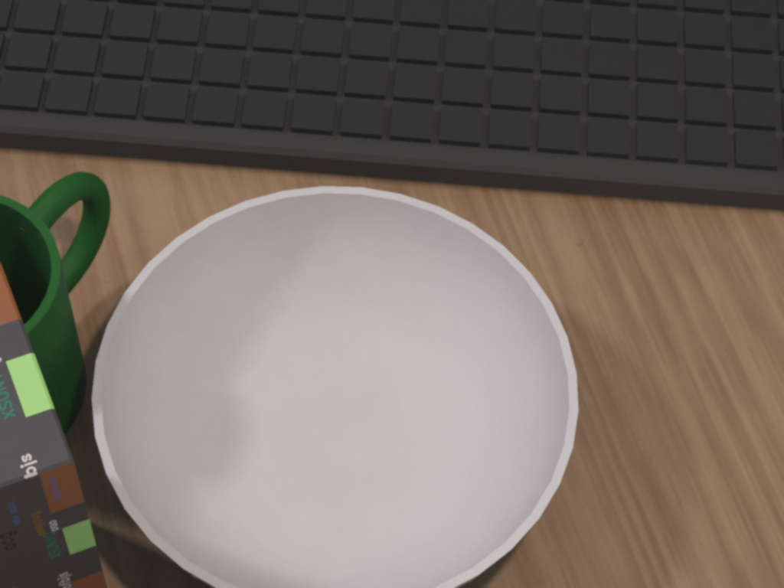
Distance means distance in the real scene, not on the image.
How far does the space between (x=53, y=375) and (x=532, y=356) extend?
165 mm

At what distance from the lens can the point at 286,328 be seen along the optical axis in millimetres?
664

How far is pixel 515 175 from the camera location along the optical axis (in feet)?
2.293

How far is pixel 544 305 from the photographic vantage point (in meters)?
0.627

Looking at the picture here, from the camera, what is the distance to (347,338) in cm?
66.6

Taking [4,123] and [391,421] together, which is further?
[4,123]

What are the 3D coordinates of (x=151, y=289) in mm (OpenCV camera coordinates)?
(-83, -1, 632)

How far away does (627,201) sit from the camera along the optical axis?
70.7cm

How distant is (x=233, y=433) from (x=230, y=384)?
0.019 meters

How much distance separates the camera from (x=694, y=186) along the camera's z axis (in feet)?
2.286

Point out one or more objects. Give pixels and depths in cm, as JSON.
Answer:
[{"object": "mug", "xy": [32, 279], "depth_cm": 64.2}]

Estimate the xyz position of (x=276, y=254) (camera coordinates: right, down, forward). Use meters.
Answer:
(-0.042, -0.014, 0.659)

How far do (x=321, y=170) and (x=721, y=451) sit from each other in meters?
0.187

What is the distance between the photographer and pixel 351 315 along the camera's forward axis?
66.7 centimetres

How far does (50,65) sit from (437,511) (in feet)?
0.781

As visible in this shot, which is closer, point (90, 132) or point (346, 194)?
point (346, 194)

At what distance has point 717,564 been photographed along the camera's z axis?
630mm

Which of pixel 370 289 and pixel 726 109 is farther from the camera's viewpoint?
pixel 726 109
